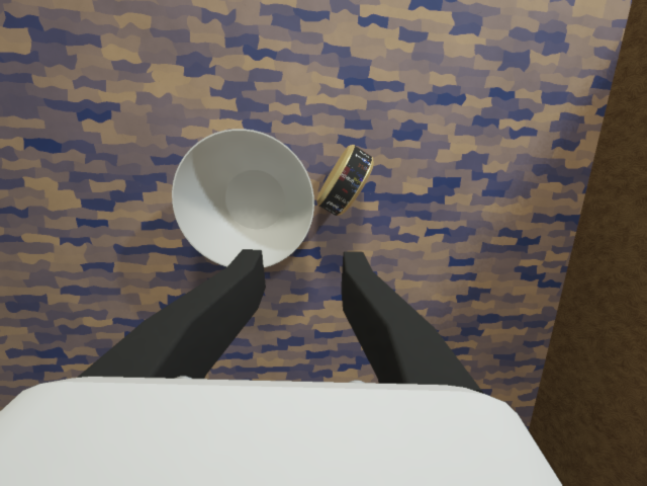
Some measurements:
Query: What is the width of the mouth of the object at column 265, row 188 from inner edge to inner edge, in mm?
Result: 152 mm
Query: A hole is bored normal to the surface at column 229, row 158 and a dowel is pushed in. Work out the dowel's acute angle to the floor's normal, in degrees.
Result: 53 degrees
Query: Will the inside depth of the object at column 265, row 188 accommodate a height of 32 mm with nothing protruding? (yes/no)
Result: yes
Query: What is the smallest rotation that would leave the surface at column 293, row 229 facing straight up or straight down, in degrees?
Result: 59 degrees
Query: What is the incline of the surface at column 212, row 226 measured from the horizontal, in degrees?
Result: 56 degrees
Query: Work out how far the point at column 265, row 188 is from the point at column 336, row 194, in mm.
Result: 115 mm
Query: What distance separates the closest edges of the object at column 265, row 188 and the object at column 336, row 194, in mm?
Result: 9 mm
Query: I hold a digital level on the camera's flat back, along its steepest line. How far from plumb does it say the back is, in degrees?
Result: 77 degrees
